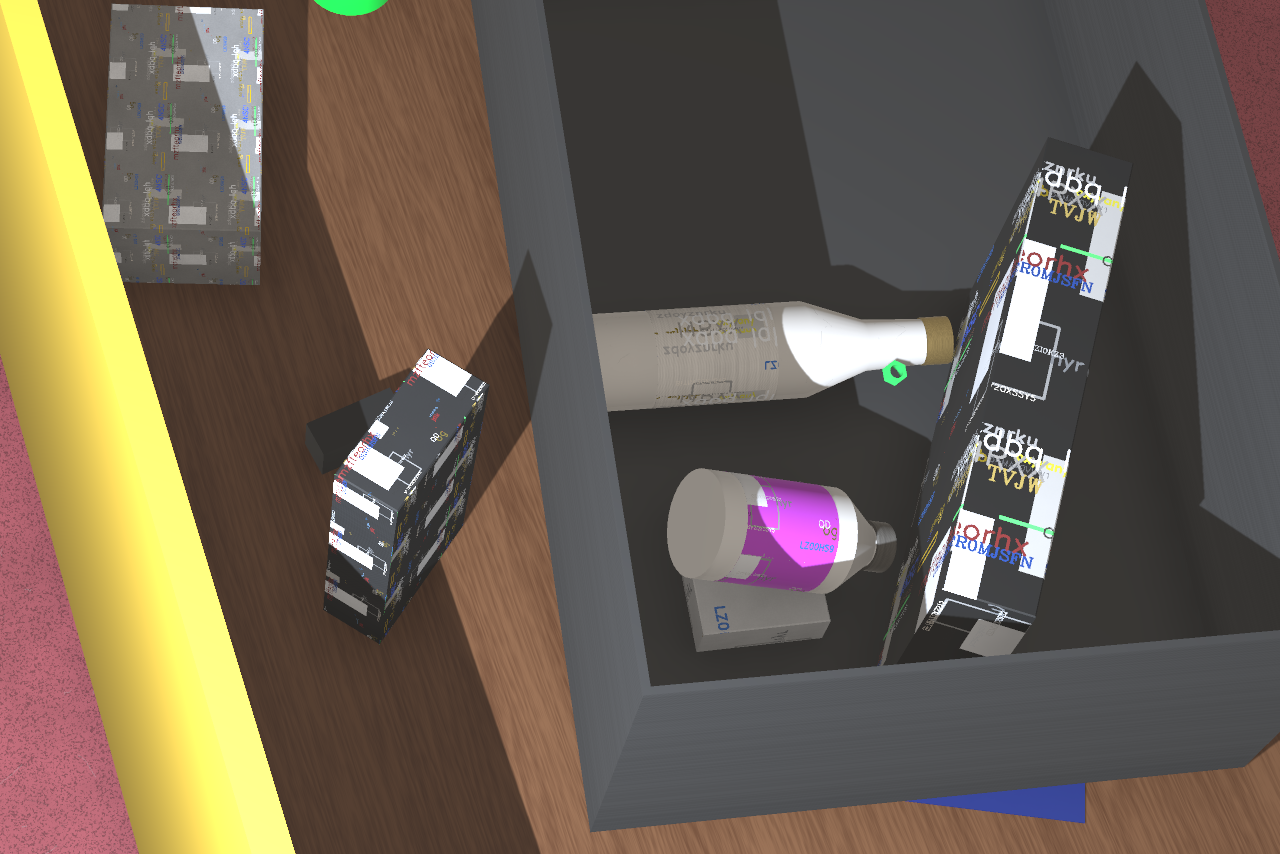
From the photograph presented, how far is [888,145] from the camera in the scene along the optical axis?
1.762m

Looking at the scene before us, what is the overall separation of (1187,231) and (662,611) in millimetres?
394

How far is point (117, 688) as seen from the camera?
199.4 centimetres

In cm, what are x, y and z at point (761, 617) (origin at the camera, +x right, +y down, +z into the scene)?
(7.2, 11.2, 156.5)

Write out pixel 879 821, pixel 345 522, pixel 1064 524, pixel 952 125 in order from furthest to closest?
pixel 952 125, pixel 1064 524, pixel 879 821, pixel 345 522

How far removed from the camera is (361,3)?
1744mm

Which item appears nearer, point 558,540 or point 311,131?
point 558,540

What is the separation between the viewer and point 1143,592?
5.378 ft

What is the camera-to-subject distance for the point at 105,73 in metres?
1.708

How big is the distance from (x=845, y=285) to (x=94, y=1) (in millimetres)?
522

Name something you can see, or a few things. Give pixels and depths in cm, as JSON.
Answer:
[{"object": "nut", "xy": [900, 370], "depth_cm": 164.6}]

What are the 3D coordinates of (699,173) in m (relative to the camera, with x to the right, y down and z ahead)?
(0.039, -0.165, 1.732)

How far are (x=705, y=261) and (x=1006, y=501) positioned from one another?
0.343m

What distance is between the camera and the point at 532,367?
1617 millimetres

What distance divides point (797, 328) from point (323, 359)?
0.292 meters

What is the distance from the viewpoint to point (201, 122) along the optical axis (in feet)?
5.327

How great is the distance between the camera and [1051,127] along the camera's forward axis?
178.7 cm
